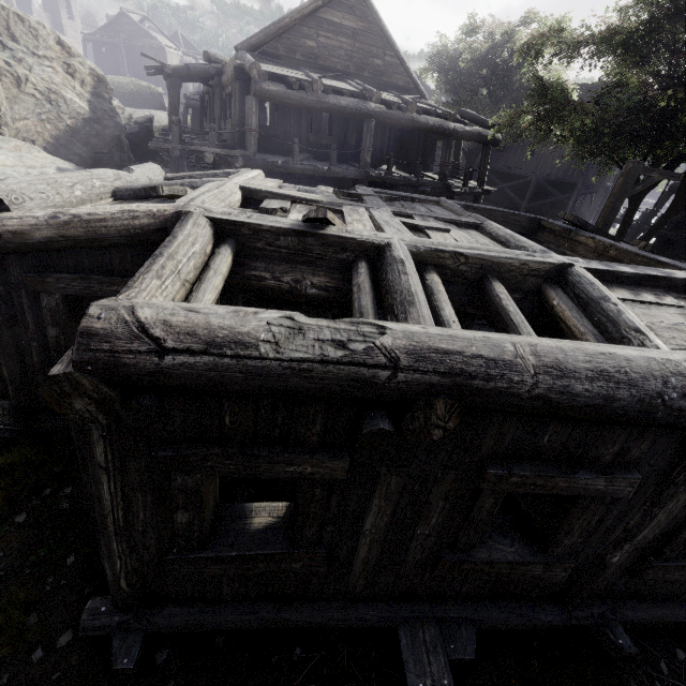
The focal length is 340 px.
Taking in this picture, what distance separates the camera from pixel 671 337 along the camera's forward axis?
11.5 ft

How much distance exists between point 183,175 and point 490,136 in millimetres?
13871

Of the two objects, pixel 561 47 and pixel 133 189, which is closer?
pixel 133 189

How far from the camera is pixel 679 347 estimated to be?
3.38m

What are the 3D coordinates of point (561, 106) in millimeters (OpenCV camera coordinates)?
(8714, -9442, 13703)

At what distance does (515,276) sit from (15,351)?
629 cm

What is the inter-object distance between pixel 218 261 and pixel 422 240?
2.33 meters

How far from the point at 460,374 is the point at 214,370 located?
1.49 metres

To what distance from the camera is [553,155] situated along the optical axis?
25.5 m

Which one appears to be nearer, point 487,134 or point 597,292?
point 597,292

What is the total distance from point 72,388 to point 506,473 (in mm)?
2953

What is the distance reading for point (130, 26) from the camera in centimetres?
4400

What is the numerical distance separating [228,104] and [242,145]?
2378 millimetres

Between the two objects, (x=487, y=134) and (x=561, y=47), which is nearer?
(x=561, y=47)

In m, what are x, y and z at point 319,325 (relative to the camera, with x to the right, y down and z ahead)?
(-0.15, -0.12, 2.28)

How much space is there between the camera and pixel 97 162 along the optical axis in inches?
627

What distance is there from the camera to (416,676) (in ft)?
10.2

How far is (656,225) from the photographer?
13828 mm

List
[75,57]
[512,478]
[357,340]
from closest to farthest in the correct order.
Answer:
[357,340], [512,478], [75,57]

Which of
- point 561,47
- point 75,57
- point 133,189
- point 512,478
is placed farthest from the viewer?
point 75,57

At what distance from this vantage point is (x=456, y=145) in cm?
1803

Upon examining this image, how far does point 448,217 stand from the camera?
6.02 m

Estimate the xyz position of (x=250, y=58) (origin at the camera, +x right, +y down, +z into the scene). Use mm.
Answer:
(-3068, -9418, 11352)
